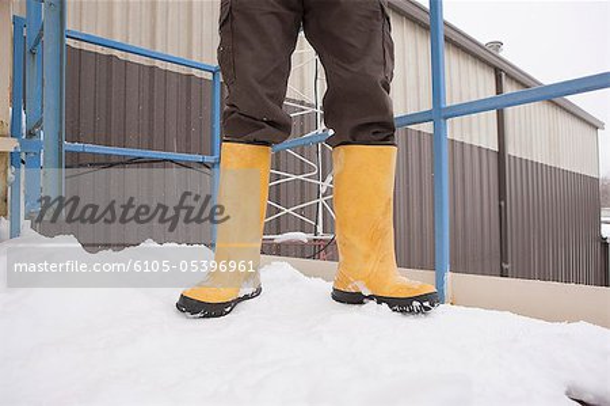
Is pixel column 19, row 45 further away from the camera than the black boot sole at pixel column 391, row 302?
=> yes
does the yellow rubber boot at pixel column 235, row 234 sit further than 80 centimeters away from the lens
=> yes
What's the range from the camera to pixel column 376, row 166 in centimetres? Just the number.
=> 121
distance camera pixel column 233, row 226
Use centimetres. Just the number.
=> 122
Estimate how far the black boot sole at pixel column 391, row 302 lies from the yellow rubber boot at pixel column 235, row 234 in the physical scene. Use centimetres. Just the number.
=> 38
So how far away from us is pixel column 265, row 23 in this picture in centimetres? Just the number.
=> 120
